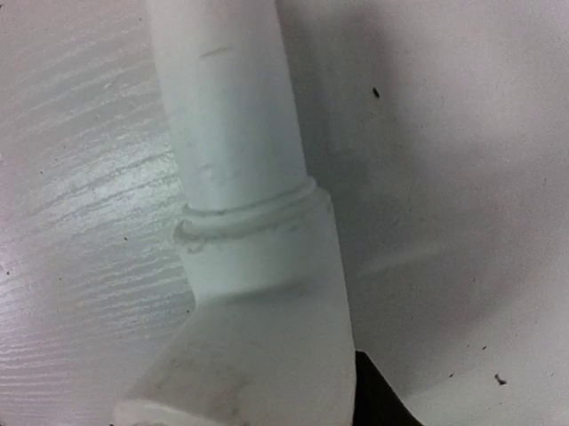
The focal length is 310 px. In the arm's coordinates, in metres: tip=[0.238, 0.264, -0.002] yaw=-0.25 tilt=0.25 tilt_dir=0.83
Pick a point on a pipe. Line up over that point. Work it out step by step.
Pipe: at (261, 354)
Spot straight below the gripper: (283, 360)
Offset right in the picture ~ -0.009 m
Offset up in the picture ~ 0.034 m
Picture right, in the arm's axes = (cos(yaw), sin(yaw)) = (cos(-0.25), sin(-0.25)) = (0.969, -0.247)
Picture up, in the arm's axes = (-sin(yaw), cos(yaw)) = (0.247, 0.969)
Move = offset right * picture right + offset up * picture up = -0.009 * (0.969, -0.247) + 0.034 * (0.247, 0.969) = (0.000, 0.035) m
Target = tip + move = (0.238, 0.264) + (0.000, 0.035) = (0.238, 0.299) m
Length of the move = sqrt(0.000**2 + 0.035**2) = 0.035 m
Lined up already (within 0.02 m)? 0.035 >= 0.02, so no
